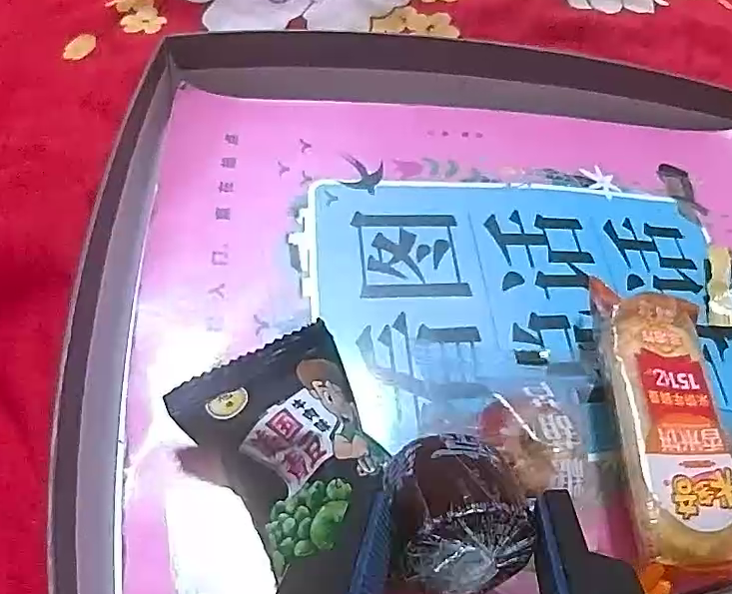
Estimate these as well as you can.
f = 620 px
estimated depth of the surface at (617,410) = 15.6 cm
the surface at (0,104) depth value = 23.7 cm
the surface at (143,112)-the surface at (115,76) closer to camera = The surface at (143,112)
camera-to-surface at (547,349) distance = 19.5 cm
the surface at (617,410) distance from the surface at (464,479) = 6.4 cm
